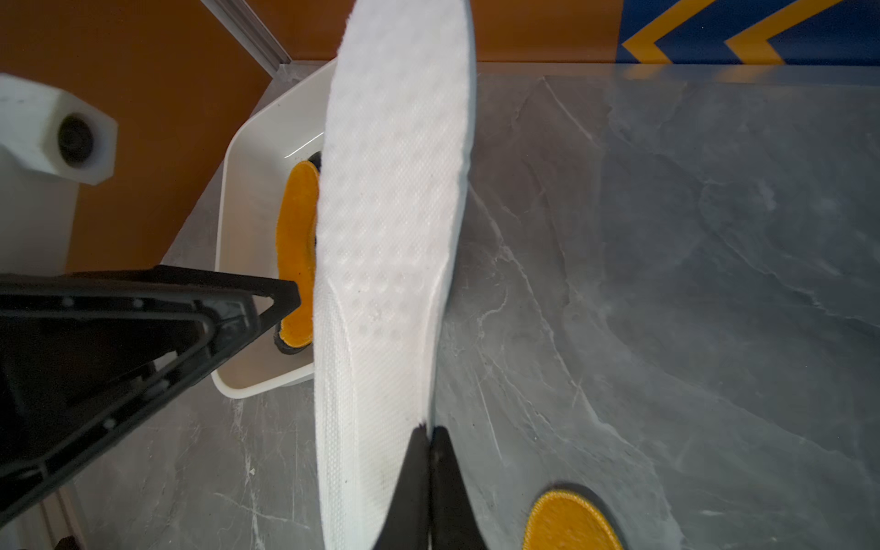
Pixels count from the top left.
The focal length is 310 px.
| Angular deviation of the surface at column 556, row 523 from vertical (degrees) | 84 |
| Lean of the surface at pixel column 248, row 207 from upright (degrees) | 18 |
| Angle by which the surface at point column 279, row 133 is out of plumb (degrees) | 8 |
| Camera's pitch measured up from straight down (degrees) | 29 |
